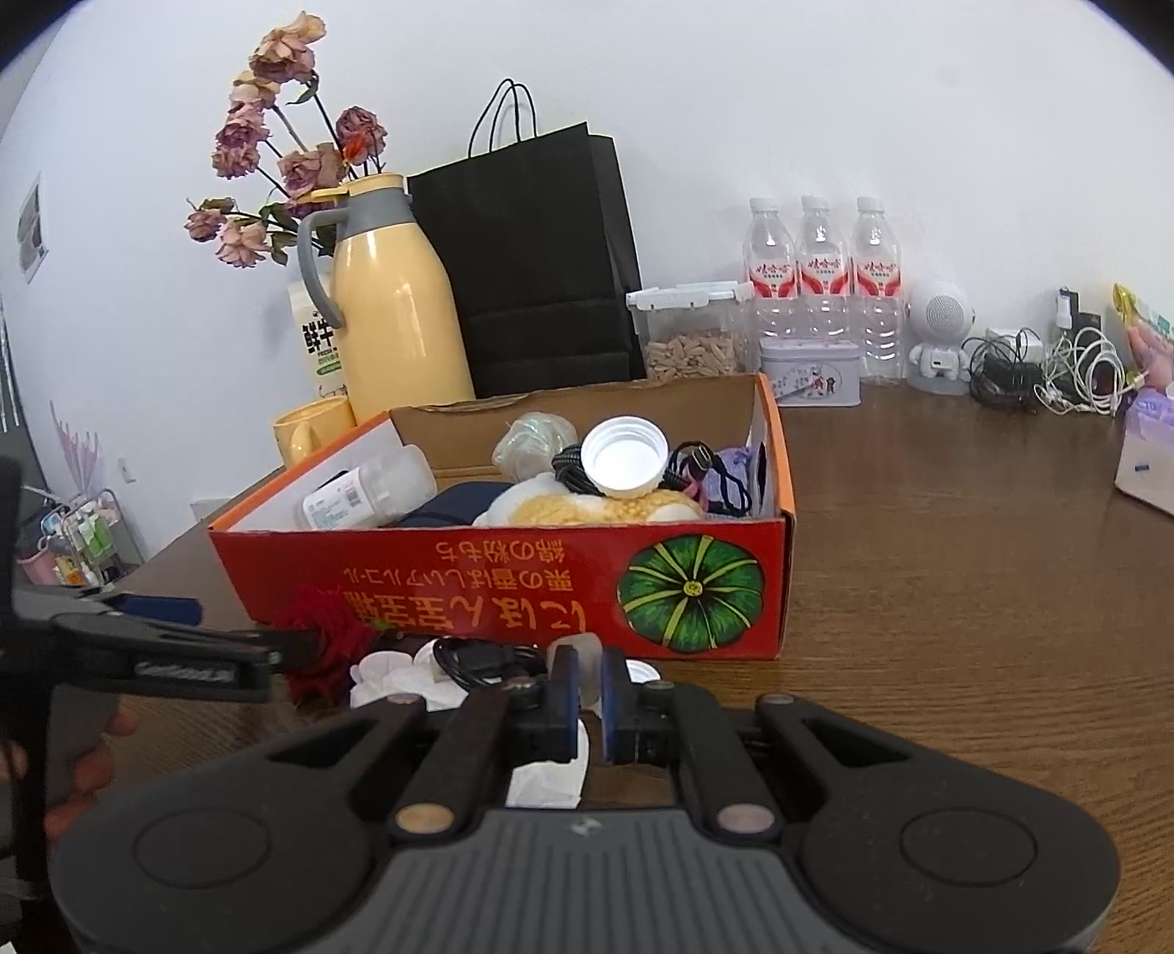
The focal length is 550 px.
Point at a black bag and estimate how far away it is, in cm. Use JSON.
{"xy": [527, 227], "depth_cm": 53.3}
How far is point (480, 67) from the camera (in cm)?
52.2
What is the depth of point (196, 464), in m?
1.083
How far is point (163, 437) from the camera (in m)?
1.081
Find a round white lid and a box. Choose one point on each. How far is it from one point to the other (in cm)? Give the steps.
Round white lid: pixel (625, 452), depth ≈ 26.0 cm
Box: pixel (527, 584), depth ≈ 22.8 cm
Gap across the image ≈ 7.4 cm
Depth gap = 26.0 − 22.8 = 3.2 cm
Straight-line distance = √(gap across the image² + depth gap²) = √(7.4² + 3.2²) = 8.1 cm
